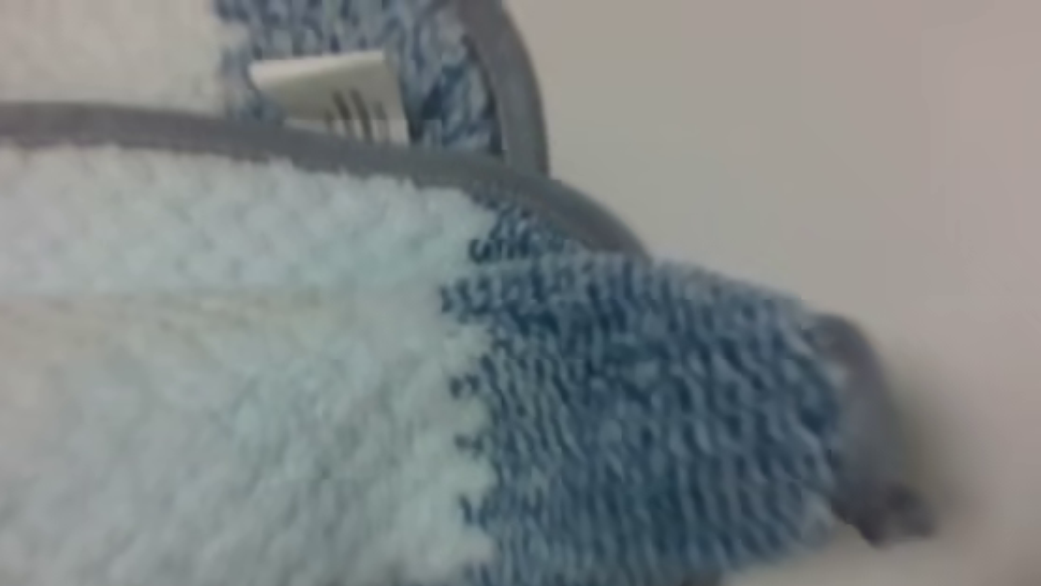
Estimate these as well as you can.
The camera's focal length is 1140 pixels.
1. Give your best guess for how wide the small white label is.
1.2 centimeters
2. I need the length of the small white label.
1.9 centimeters
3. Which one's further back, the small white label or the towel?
The small white label
